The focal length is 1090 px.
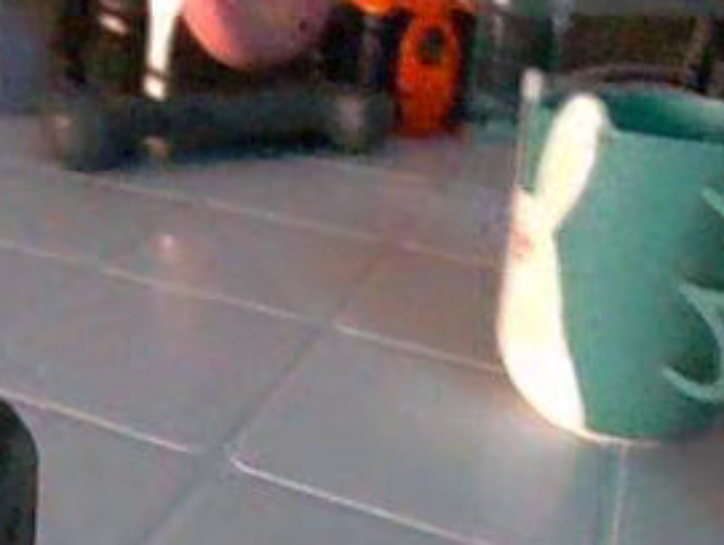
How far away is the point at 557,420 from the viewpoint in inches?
13.13

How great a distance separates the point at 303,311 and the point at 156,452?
0.405 feet

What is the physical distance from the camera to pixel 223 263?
0.463 metres

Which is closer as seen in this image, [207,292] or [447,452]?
[447,452]

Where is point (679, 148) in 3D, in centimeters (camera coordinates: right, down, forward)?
(8.2, -3.1, 29.0)

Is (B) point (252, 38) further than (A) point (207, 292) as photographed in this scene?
Yes

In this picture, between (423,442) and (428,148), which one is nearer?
(423,442)

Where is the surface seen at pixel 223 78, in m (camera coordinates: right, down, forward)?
(-0.088, -0.121, 0.698)

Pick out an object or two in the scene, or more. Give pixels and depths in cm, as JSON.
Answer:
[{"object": "mug", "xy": [637, 255], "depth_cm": 30.2}]

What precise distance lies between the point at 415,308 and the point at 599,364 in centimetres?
12.0

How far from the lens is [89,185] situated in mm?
558

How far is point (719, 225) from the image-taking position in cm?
29.6

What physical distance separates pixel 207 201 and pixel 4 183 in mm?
106

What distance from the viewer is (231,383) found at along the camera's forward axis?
13.85 inches

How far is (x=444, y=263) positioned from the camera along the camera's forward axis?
482 mm

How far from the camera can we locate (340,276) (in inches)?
18.05

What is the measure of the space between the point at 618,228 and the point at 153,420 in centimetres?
14.6

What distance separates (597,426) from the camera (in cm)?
32.7
